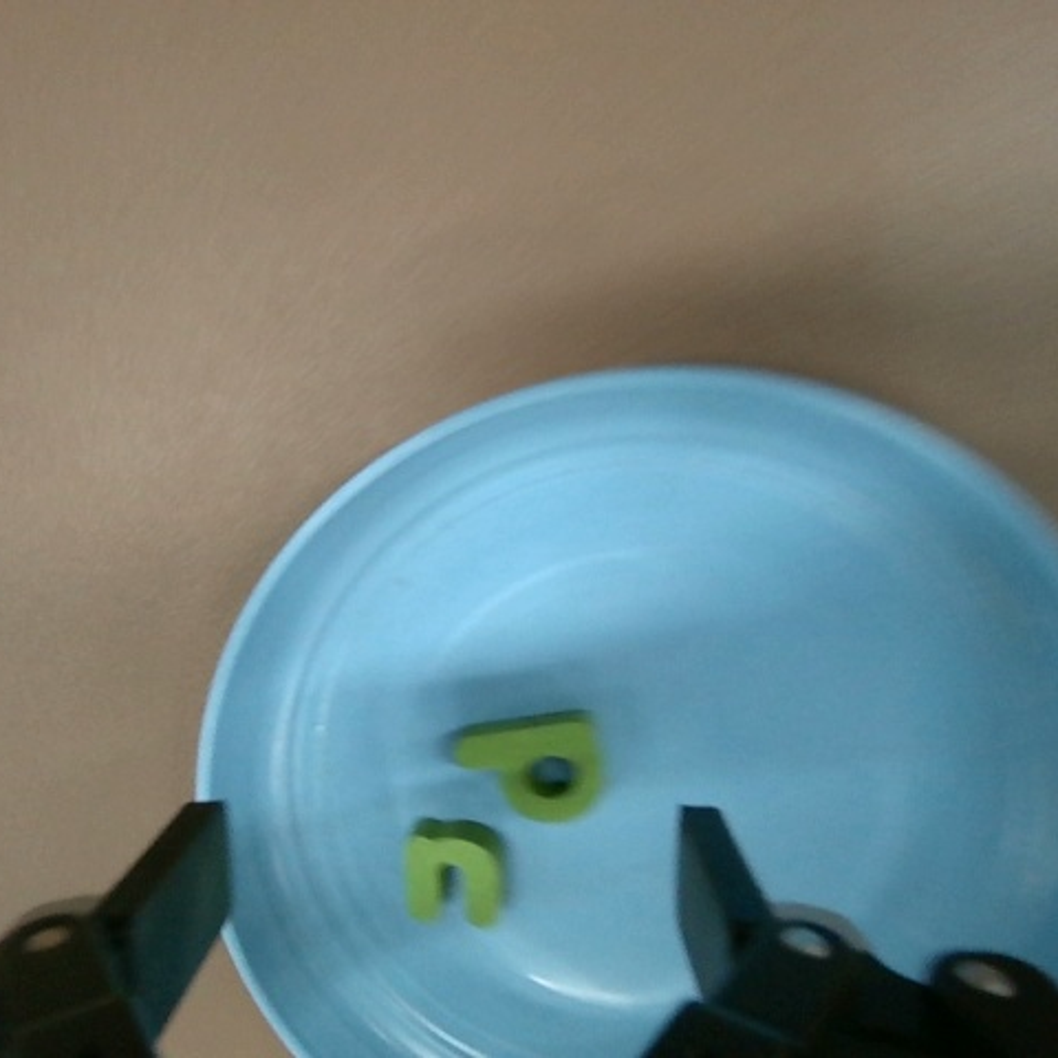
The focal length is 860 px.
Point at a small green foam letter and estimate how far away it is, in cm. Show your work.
Position in the image: (446, 847)
Opposite edges: (406, 872), (503, 872)
Span in pixels = 503 - 406 = 97 px
Real span ~ 2.3 cm
Depth = focal length * real span / span in pixels = 860 * 2.3 / 97 = 20.4 cm
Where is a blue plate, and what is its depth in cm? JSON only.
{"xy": [823, 633], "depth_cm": 19.0}
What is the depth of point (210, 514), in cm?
20.3
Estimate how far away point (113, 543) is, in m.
0.206
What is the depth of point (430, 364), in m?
0.191
